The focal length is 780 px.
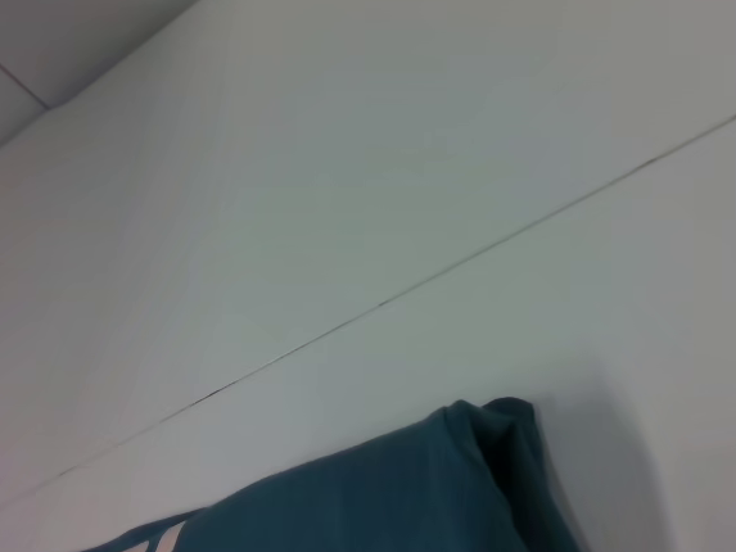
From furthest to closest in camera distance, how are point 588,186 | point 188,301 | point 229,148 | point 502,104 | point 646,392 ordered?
point 229,148
point 188,301
point 502,104
point 588,186
point 646,392

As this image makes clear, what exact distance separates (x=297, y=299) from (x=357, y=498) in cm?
16.9

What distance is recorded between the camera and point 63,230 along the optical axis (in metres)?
0.70

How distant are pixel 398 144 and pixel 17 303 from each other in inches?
15.16

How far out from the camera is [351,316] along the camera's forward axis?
388 millimetres

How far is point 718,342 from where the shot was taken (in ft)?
0.87

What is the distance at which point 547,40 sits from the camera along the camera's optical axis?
16.96 inches

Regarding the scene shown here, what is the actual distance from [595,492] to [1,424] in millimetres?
435

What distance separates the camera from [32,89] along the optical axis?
93.5 cm

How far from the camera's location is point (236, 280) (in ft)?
1.55

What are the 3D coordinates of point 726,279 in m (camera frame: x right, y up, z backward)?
(0.127, -0.001, -0.279)

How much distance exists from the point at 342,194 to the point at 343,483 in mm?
218

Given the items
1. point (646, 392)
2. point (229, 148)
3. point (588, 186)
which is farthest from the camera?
point (229, 148)

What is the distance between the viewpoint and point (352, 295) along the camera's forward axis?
0.40m

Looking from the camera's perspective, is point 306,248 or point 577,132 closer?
point 577,132

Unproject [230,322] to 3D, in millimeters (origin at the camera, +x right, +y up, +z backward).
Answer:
(-79, -27, -449)

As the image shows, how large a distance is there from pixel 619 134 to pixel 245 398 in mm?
222

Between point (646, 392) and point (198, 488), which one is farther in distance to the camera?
point (198, 488)

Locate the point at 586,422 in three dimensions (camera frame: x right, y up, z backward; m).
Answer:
(0.078, -0.052, -0.277)

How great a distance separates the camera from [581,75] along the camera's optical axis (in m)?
0.39

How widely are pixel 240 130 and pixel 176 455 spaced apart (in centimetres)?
28.4

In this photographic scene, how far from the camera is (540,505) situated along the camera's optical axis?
25.1 cm

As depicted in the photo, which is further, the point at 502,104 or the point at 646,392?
the point at 502,104
